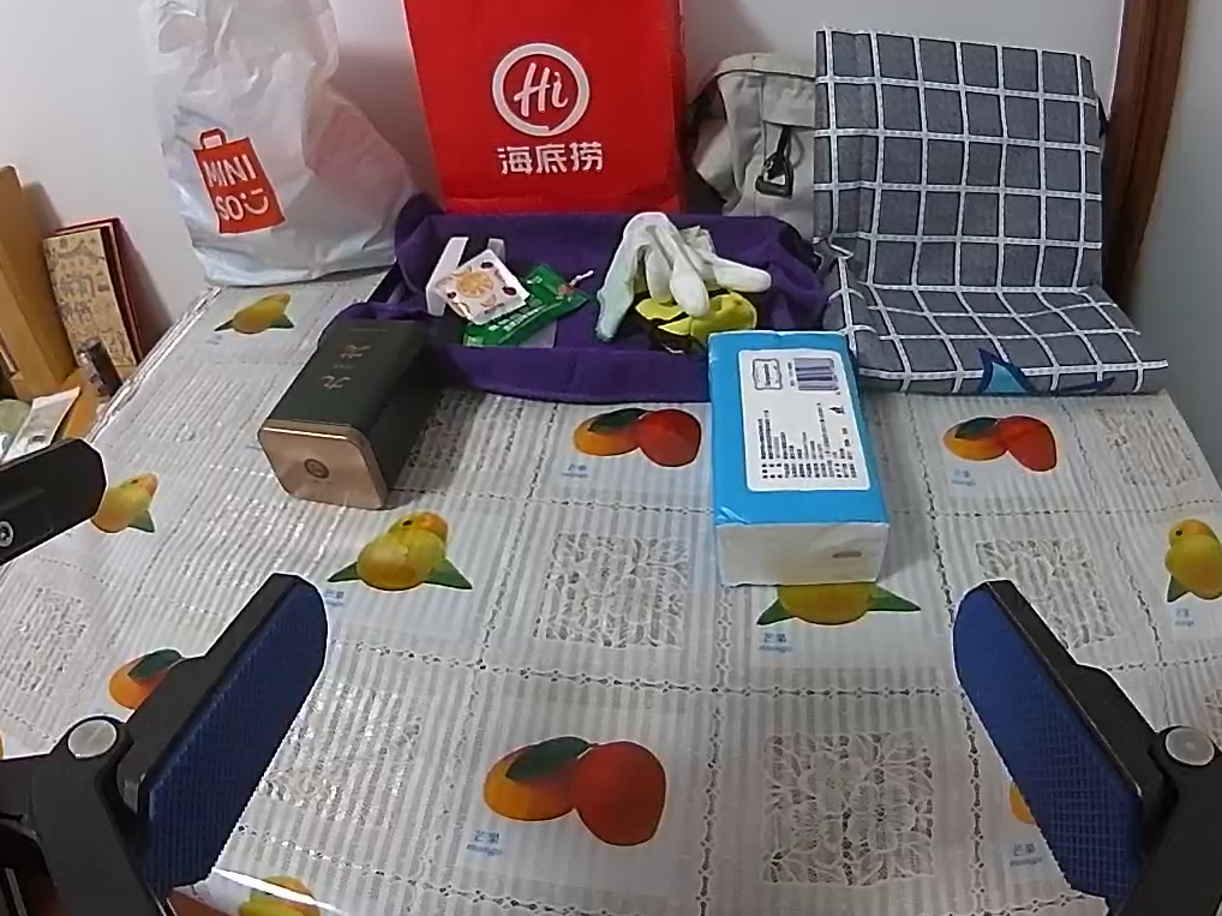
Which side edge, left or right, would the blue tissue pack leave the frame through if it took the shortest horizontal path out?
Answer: Right.
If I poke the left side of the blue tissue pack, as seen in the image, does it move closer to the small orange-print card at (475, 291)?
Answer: No.
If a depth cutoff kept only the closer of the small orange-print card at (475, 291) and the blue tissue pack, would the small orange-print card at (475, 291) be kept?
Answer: No.
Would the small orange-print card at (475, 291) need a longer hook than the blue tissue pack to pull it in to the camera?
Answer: Yes.
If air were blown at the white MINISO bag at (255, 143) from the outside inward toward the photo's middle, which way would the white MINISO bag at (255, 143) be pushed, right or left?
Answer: Right.
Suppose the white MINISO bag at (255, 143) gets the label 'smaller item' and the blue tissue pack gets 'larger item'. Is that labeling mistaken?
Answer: Yes.
